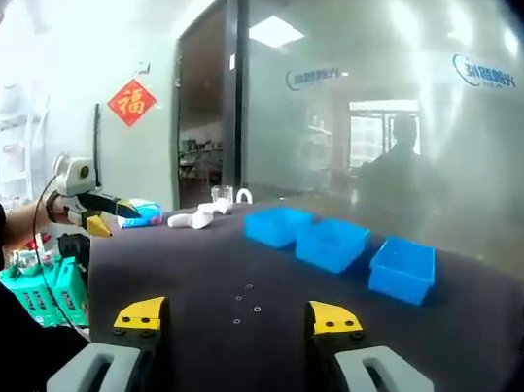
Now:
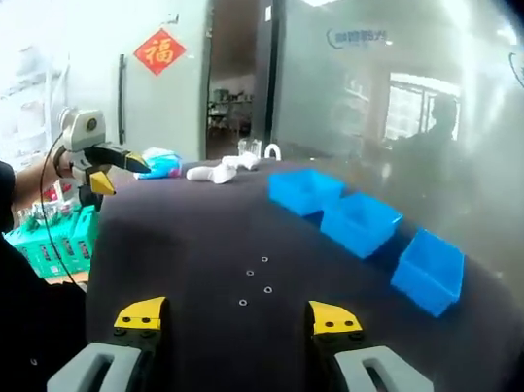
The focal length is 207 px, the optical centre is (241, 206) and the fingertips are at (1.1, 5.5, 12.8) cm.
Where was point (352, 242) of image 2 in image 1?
[326, 261]
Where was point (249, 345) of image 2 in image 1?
[249, 354]
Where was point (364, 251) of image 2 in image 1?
[338, 267]
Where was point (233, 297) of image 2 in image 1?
[227, 318]
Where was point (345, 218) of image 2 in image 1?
[318, 242]
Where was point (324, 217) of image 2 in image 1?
[297, 245]
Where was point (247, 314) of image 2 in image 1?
[242, 329]
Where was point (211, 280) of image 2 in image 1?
[205, 307]
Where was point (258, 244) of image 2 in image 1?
[241, 274]
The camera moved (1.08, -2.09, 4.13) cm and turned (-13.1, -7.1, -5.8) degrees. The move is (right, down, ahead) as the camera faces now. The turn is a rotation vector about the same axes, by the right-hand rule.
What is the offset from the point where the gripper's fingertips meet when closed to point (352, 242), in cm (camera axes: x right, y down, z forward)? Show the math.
Match in image 1: (326, 261)
Lens distortion: too large to triangulate
Depth by eye ≈ 30.8 cm
Right of the camera ≈ 18.6 cm
Down from the camera ≈ 6.1 cm
From the fingertips = (right, down, depth) − fingertips = (18.6, 6.1, 30.8) − (1.1, 5.5, 12.8) = (17.5, 0.6, 18.0) cm
Would closing now pinch that exact spot? no
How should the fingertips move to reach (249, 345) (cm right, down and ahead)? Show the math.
Match in image 1: (249, 354)
Lens distortion: too large to triangulate
Depth by eye ≈ 17.2 cm
Right of the camera ≈ 0.8 cm
Down from the camera ≈ 14.0 cm
From the fingertips = (right, down, depth) − fingertips = (0.8, 14.0, 17.2) − (1.1, 5.5, 12.8) = (-0.3, 8.5, 4.4) cm
Would closing now pinch that exact spot? no
